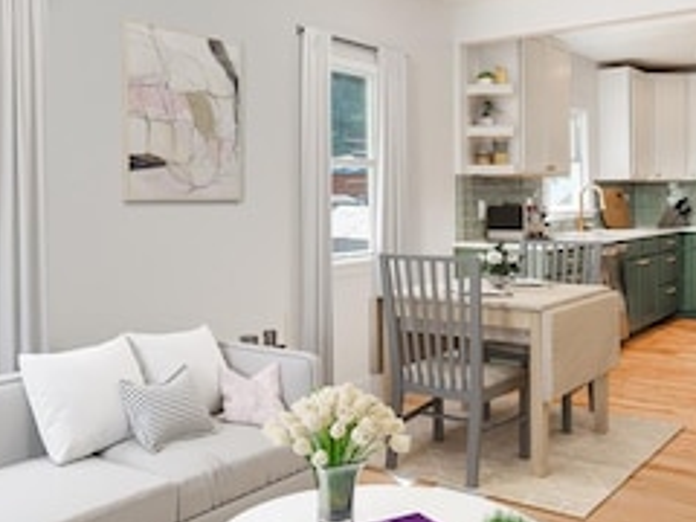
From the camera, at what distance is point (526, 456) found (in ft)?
13.7

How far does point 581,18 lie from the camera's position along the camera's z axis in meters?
5.19

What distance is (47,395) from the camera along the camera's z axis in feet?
9.46

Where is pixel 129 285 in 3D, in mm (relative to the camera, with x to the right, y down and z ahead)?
(-976, 97, 3616)

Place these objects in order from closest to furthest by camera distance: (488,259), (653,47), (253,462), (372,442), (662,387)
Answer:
(372,442) < (253,462) < (488,259) < (662,387) < (653,47)

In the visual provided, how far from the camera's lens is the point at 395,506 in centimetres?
240

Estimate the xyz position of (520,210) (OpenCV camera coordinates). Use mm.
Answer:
(1348, -417, 6289)

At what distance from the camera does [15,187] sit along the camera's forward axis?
308 cm

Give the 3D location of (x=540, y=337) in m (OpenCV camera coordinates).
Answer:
(0.91, 0.35, 3.87)

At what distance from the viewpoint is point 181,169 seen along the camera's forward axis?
378 cm

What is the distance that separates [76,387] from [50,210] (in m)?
0.77

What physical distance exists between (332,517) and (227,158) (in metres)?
2.23

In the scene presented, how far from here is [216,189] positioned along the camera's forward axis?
13.1 feet

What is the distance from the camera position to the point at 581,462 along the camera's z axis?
4.05m

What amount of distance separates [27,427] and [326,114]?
239 cm

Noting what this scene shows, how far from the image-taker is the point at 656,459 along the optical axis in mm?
4099

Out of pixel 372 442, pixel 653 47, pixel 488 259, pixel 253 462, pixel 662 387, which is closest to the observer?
pixel 372 442

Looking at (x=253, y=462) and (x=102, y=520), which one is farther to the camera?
(x=253, y=462)

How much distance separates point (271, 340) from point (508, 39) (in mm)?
2867

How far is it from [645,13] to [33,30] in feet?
12.0

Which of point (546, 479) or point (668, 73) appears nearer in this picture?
point (546, 479)

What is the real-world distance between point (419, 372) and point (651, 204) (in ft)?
19.4

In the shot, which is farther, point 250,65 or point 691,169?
point 691,169
